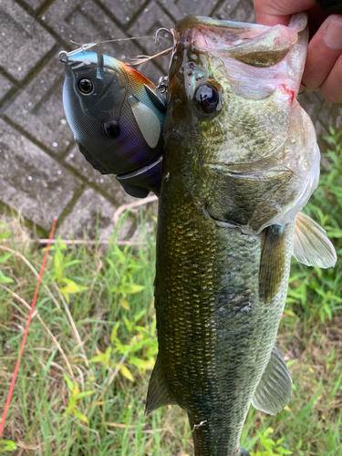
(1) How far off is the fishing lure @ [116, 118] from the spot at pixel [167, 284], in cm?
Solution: It comes to 11.1 cm.
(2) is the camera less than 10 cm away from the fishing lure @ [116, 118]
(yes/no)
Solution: no
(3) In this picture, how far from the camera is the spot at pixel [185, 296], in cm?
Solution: Approximately 29.7 cm.
